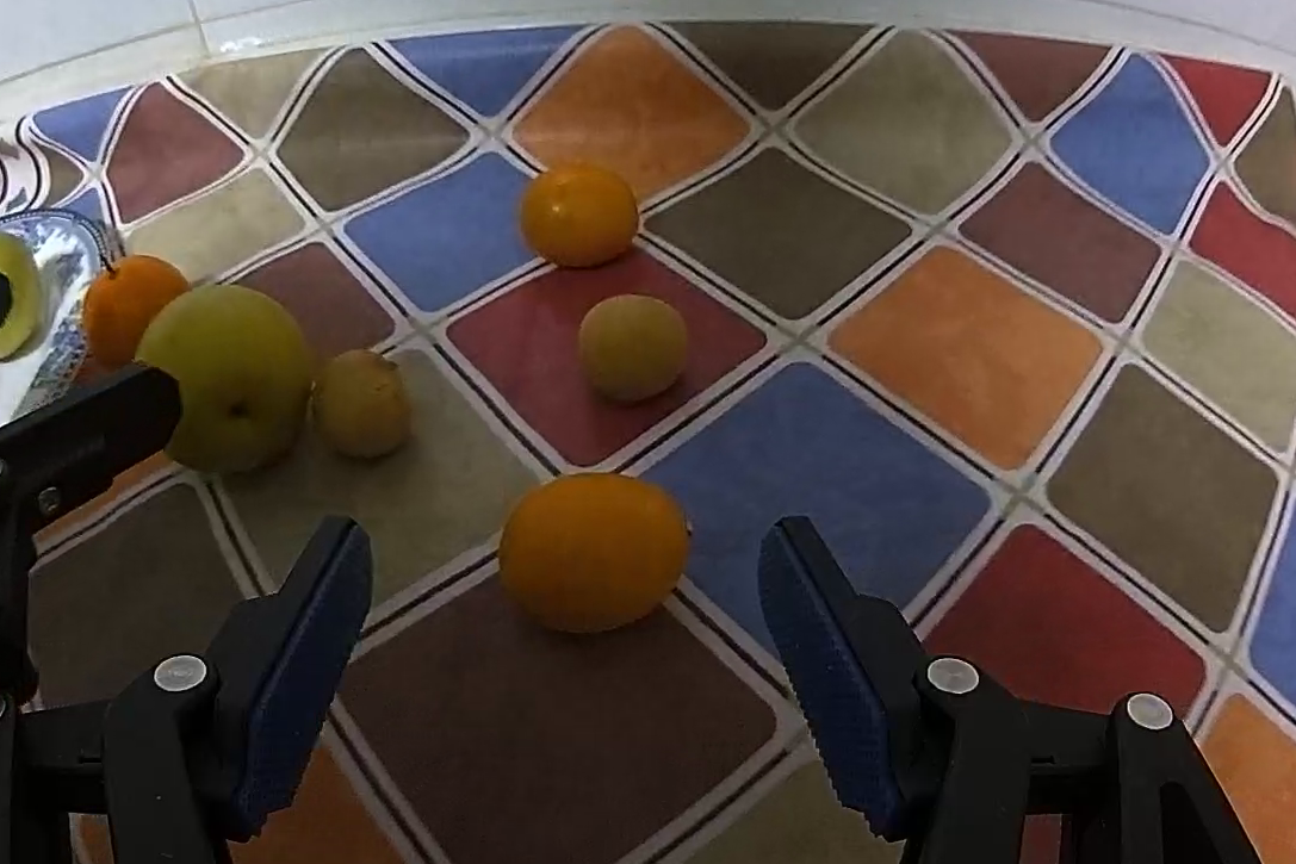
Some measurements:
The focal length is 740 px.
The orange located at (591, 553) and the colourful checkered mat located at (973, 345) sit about 5.2 in from each other.
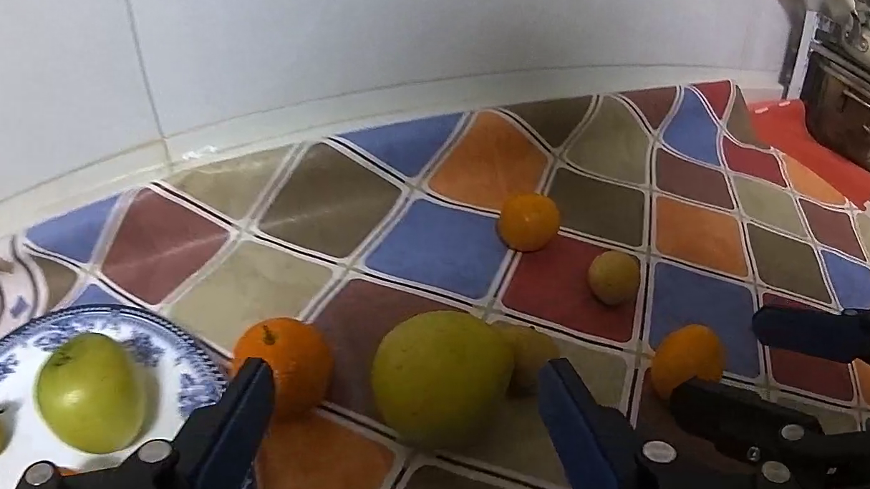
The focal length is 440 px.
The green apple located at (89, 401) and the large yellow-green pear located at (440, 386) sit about 5.1 in from each other.
